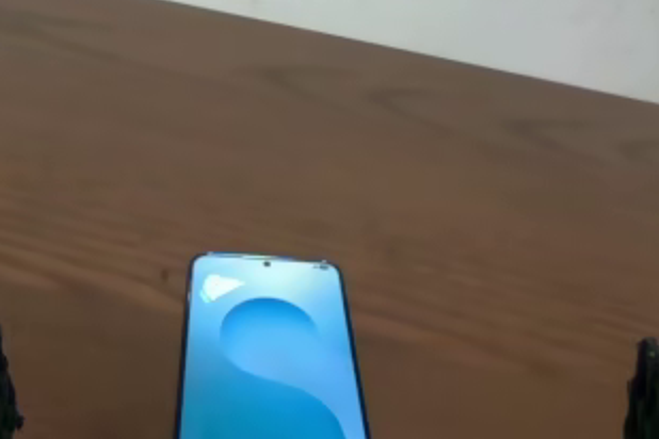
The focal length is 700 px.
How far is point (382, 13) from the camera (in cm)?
60.0
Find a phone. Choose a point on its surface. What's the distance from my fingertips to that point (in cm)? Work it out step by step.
Where the fingertips would meet: at (321, 386), depth ~ 9.5 cm
Phone: at (271, 427), depth ~ 26.8 cm
Ahead = object depth - fingertip depth = 26.8 - 9.5 = 17.3 cm
Right of the fingertips ~ -2.1 cm
Down from the fingertips ~ 7.7 cm
Straight-line distance = sqrt(ahead**2 + right**2 + down**2) = sqrt(17.3**2 + (-2.1)**2 + 7.7**2) = 19.1 cm
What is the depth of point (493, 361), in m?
0.331
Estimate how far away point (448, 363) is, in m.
0.324
